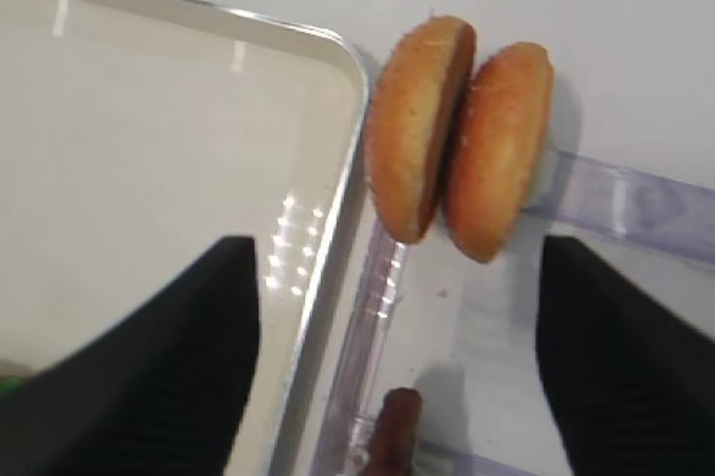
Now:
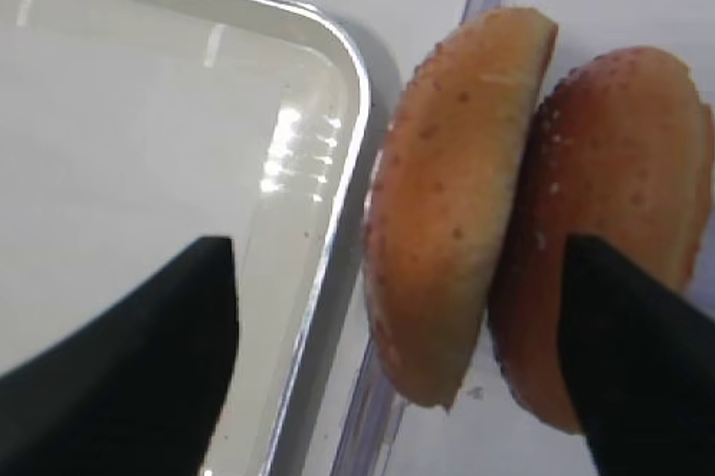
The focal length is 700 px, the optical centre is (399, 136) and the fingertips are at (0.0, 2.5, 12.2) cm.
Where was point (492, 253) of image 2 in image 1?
[430, 123]
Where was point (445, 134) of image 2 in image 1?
[407, 68]
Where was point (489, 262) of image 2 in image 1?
[429, 128]
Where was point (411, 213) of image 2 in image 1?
[389, 107]
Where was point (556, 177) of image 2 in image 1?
[472, 106]
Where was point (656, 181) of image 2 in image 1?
[520, 99]
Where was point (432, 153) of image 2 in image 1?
[400, 77]
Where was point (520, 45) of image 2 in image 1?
[445, 28]
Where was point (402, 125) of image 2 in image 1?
[386, 71]
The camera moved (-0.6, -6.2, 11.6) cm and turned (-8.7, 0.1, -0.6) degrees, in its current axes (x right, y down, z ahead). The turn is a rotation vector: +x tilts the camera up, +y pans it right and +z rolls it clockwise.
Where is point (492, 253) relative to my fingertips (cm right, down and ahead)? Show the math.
Same point in image 1: (430, 123)
Lens distortion: small
Without the rotation = (430, 123) rotated by (8.7, -0.1, 0.6) degrees = (430, 16)
Shift in y = 16 - 253 = -237 px
Pixels from centre = 16 - 136 = -120 px
Depth = (focal length × move down - pixels from centre × move ahead) / shift = (700 × (-6.2) - (-120) × 11.6) / (-237) = (-4340 - (-1392)) / (-237) = -2948 / (-237) = 12.4 cm
Right of the camera = (x - centre x) × depth / focal length = (492 - 399) × 12.4 / 700 = 1.6 cm
Down from the camera = (y - centre y) × depth / focal length = (253 - 136) × 12.4 / 700 = 2.1 cm
From the fingertips = (right, down, depth) - fingertips = (1.6, 2.1, 12.4) - (0.0, 2.5, 12.2) = (1.6, -0.4, 0.2) cm
Would closing now pinch that exact spot? yes
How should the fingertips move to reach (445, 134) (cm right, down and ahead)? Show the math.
Same point in image 1: (407, 68)
Lens distortion: small
Without the rotation = (407, 68) rotated by (8.7, -0.1, 0.6) degrees = (407, -42)
Shift in y = -42 - 134 = -176 px
Pixels from centre = -42 - 136 = -178 px
Depth = (focal length × move down - pixels from centre × move ahead) / shift = (700 × (-6.2) - (-178) × 11.6) / (-176) = (-4340 - (-2064.8)) / (-176) = -2275.2 / (-176) = 12.9 cm
Right of the camera = (x - centre x) × depth / focal length = (445 - 399) × 12.9 / 700 = 0.8 cm
Down from the camera = (y - centre y) × depth / focal length = (134 - 136) × 12.9 / 700 = 0.0 cm
From the fingertips = (right, down, depth) - fingertips = (0.8, 0.0, 12.9) - (0.0, 2.5, 12.2) = (0.8, -2.5, 0.7) cm
Would closing now pinch that exact spot? no
